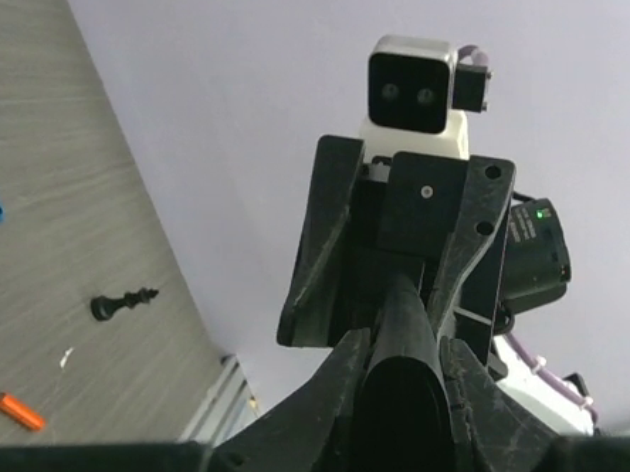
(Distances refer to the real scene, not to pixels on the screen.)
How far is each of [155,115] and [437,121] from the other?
0.585 meters

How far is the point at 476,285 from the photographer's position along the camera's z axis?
10.78 inches

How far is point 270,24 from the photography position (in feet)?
2.583

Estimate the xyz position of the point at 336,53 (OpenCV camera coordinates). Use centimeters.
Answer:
(3.1, -22.9, 78.4)

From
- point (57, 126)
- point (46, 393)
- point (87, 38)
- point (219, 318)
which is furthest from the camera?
point (219, 318)

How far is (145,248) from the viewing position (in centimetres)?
77.5

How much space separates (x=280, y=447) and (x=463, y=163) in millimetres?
237

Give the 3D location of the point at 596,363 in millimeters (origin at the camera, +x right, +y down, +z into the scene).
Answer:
(410, 186, 835)

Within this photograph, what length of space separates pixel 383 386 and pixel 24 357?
1.647 feet

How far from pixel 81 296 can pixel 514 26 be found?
22.95 inches

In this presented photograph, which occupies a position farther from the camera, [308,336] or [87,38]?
[87,38]

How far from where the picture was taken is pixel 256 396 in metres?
0.915

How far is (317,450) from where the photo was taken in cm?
7.5

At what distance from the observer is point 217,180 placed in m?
0.838

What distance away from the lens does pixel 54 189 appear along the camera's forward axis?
0.641 meters

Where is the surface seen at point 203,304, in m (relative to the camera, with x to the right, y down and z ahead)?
(-0.150, 0.095, 0.881)

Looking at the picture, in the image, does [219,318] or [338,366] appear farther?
[219,318]

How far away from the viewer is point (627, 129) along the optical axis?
0.758 meters

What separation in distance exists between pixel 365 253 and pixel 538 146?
0.568 metres

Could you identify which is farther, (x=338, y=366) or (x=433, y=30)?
(x=433, y=30)

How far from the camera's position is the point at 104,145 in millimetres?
765

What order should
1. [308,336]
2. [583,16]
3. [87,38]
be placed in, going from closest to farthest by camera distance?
[308,336] < [583,16] < [87,38]

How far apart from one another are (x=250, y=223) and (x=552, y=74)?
0.440m
